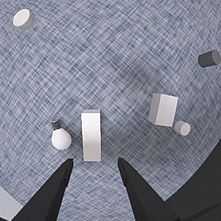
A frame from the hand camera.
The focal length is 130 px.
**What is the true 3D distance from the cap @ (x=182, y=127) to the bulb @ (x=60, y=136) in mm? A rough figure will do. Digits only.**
190

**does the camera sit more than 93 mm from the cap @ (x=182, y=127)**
yes

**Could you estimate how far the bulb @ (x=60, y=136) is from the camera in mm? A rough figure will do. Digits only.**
178

